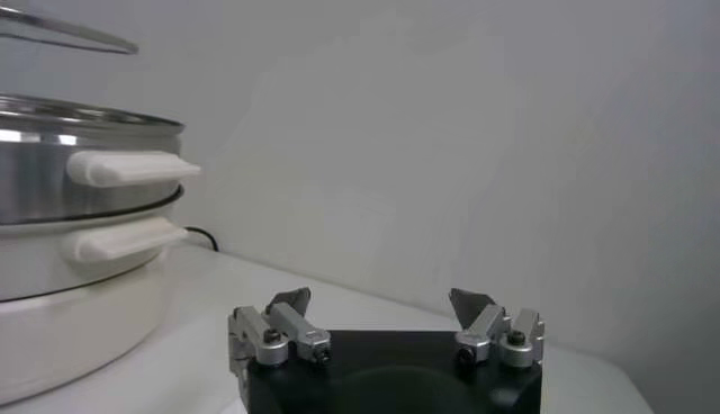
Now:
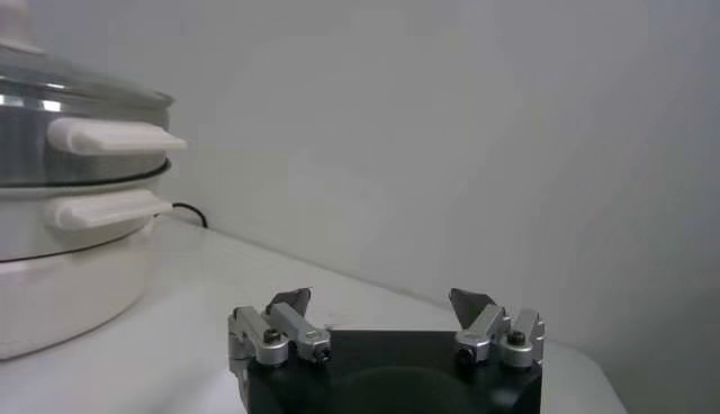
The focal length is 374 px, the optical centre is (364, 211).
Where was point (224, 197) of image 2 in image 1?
[234, 219]
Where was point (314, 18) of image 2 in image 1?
[318, 38]
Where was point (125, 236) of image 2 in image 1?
[142, 265]
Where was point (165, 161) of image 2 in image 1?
[179, 187]
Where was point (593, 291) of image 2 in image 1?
[615, 298]
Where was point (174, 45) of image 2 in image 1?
[180, 71]
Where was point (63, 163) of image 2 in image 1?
[80, 196]
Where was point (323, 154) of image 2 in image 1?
[332, 172]
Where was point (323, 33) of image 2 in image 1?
[327, 52]
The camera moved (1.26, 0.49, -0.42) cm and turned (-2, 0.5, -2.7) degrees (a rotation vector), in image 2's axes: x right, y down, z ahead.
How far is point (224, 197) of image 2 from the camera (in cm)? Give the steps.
In image 1: (234, 219)
Lens distortion: small
Corrected for the turn = (234, 219) rotated by (2, -0.5, 2.7) degrees = (230, 200)
Parallax in x = 230 - 224 = 6 px, too small to triangulate
Depth by eye ≈ 63.8 cm
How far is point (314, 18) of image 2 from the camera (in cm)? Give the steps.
In image 1: (318, 38)
Lens distortion: small
Corrected for the turn = (318, 38) rotated by (2, -0.5, 2.7) degrees = (323, 20)
Parallax in x = 323 - 314 = 9 px, too small to triangulate
Depth by eye ≈ 54.1 cm
